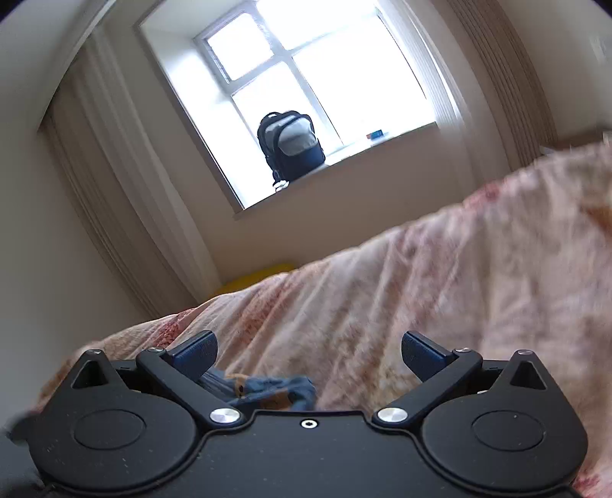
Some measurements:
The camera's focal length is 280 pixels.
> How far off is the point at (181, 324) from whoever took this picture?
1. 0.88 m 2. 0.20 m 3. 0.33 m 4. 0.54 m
4
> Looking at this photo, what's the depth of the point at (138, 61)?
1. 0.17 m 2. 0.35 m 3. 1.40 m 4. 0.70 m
3
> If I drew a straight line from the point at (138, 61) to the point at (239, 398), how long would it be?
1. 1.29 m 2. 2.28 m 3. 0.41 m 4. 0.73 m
2
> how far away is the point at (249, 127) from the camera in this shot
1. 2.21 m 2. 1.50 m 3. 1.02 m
1
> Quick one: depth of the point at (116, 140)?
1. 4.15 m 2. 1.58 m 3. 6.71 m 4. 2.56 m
2
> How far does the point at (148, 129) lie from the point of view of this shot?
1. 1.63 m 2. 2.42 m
1
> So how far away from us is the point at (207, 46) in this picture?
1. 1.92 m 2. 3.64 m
1
